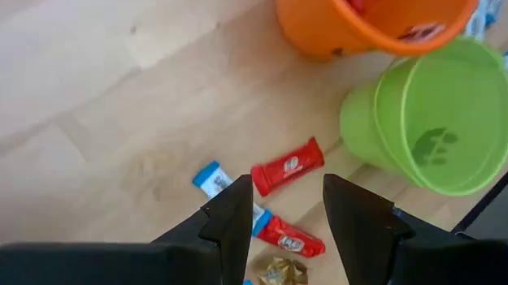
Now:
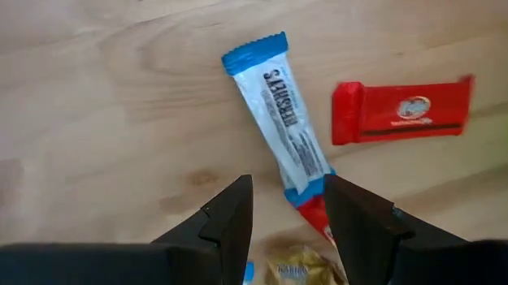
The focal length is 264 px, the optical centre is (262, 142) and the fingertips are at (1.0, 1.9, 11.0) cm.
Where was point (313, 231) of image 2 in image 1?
[274, 246]
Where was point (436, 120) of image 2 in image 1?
[305, 165]
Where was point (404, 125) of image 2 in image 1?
[290, 174]
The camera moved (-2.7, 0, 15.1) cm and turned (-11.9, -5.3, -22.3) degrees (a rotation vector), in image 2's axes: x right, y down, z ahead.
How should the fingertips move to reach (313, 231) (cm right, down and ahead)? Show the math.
Match in image 1: (274, 246)
Lens distortion: small
Without the rotation = (274, 246) rotated by (11.9, 5.3, 22.3) degrees = (269, 190)
Disparity in x = 269 - 313 = -44 px
Pixels from centre = 269 - 262 = 7 px
Depth = (focal length · move right - pixels from centre · move ahead) / disparity = (264 · (-2.7) - 7 · 15.1) / (-44) = (-712.8 - 105.7) / (-44) = -818.5 / (-44) = 18.6 cm
Right of the camera = (x - centre x) · depth / focal length = (313 - 262) · 18.6 / 264 = 3.6 cm
Down from the camera = (y - centre y) · depth / focal length = (231 - 142) · 18.6 / 264 = 6.3 cm
Offset = (right, down, depth) - fingertips = (3.6, 6.3, 18.6) - (1.0, 1.9, 11.0) = (2.6, 4.4, 7.6) cm
Would the fingertips close on that exact spot? no
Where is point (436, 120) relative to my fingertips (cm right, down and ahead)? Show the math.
Match in image 1: (305, 165)
Lens distortion: small
Without the rotation = (305, 165) rotated by (11.9, 5.3, 22.3) degrees = (328, 131)
Disparity in x = 328 - 436 = -108 px
Pixels from centre = 328 - 262 = 66 px
Depth = (focal length · move right - pixels from centre · move ahead) / disparity = (264 · (-2.7) - 66 · 15.1) / (-108) = (-712.8 - 996.6) / (-108) = -1709.4 / (-108) = 15.8 cm
Right of the camera ≈ 10.6 cm
Down from the camera ≈ -1.3 cm
Offset = (right, down, depth) - fingertips = (10.6, -1.3, 15.8) - (1.0, 1.9, 11.0) = (9.6, -3.2, 4.8) cm
Would the fingertips close on that exact spot? no
